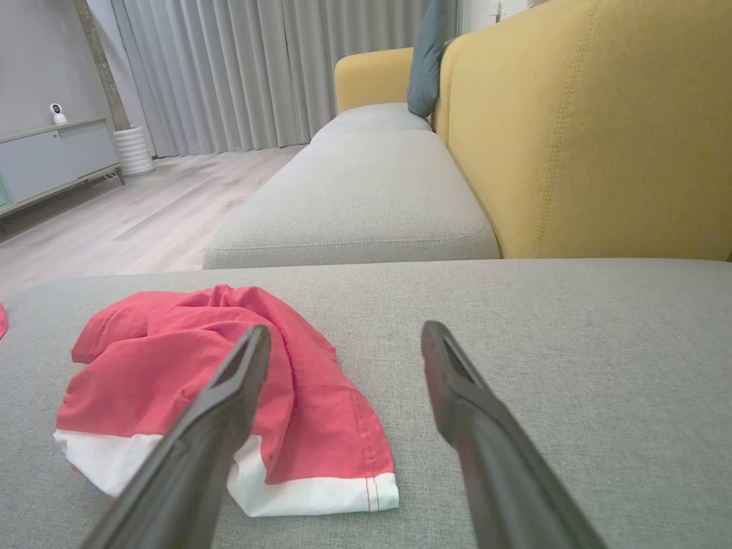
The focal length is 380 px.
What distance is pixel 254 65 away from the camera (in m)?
3.519

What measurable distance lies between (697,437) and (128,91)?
445.6 cm

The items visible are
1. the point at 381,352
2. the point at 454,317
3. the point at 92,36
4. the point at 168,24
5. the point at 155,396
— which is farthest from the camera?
the point at 168,24

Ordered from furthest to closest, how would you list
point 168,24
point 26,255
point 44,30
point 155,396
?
point 168,24 > point 44,30 > point 26,255 > point 155,396

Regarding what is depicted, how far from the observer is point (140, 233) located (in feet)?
6.073

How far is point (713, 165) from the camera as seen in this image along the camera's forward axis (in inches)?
20.18

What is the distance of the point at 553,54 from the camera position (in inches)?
20.83

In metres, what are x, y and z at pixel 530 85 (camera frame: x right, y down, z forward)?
(0.240, -0.276, 0.584)

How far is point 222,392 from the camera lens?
0.079m

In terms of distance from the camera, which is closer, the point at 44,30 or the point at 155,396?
the point at 155,396

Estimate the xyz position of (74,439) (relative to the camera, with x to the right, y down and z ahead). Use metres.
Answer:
(-0.182, 0.102, 0.211)

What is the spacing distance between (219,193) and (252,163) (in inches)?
35.98

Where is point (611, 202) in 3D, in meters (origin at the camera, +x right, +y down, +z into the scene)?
(0.339, -0.099, 0.544)

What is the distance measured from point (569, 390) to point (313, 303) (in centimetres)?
24.7

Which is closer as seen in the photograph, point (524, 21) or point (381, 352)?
point (381, 352)

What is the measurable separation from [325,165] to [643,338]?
2.987 ft

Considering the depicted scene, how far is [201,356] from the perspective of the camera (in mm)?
219

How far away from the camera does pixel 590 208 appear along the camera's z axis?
553 millimetres

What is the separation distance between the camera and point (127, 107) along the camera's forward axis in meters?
3.399

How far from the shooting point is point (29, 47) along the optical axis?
2500 mm

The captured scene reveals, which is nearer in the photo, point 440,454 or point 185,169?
point 440,454

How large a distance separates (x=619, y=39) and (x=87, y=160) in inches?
123.82

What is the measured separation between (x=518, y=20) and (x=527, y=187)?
15.59 inches
